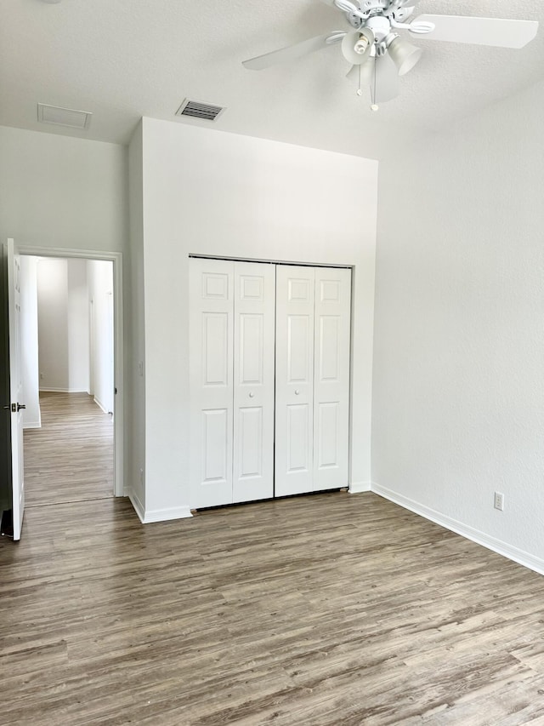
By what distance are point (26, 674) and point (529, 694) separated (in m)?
2.09

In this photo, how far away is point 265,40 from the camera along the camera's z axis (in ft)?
8.69

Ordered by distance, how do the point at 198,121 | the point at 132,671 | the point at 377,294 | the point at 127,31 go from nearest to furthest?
the point at 132,671 < the point at 127,31 < the point at 198,121 < the point at 377,294

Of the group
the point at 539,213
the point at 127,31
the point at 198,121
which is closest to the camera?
the point at 127,31

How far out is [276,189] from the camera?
4.18 meters

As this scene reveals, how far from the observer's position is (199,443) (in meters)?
4.06

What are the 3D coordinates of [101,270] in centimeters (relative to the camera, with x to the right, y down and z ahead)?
(-327, -178, 961)

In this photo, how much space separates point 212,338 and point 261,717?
269 cm

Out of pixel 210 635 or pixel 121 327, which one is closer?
pixel 210 635

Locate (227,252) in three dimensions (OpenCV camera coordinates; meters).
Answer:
(-0.36, -0.89, 4.02)

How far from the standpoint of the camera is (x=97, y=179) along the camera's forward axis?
163 inches

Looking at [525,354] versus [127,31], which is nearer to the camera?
[127,31]

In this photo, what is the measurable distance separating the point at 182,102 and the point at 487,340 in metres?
2.64

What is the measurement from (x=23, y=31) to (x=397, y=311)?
10.5ft

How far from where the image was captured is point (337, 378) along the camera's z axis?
461 cm

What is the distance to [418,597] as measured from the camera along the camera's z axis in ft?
9.16

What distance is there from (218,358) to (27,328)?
5064 mm

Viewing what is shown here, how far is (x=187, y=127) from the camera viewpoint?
3.81m

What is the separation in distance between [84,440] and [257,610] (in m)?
4.80

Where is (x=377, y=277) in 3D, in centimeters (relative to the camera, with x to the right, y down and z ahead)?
(97, -78, 459)

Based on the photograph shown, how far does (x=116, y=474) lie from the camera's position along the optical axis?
175 inches

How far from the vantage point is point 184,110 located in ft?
11.6
